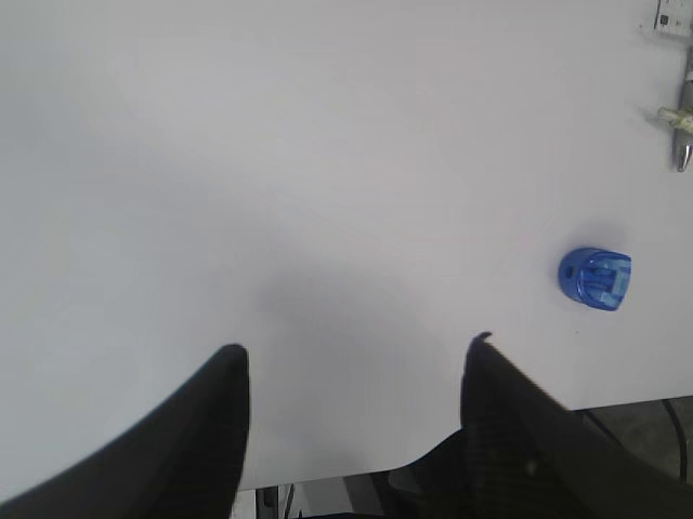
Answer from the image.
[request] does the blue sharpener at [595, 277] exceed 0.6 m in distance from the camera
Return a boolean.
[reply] False
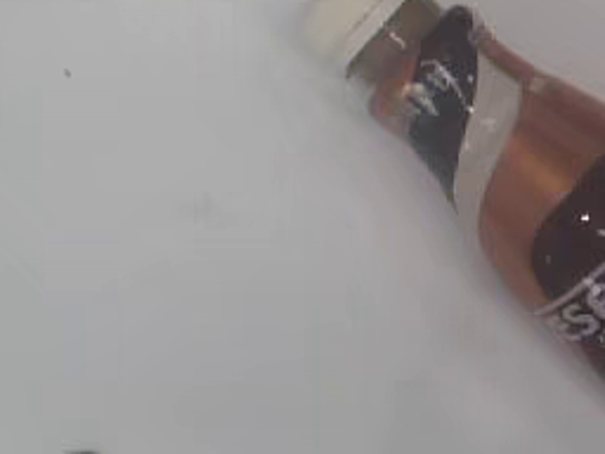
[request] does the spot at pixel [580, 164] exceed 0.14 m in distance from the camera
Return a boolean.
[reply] True
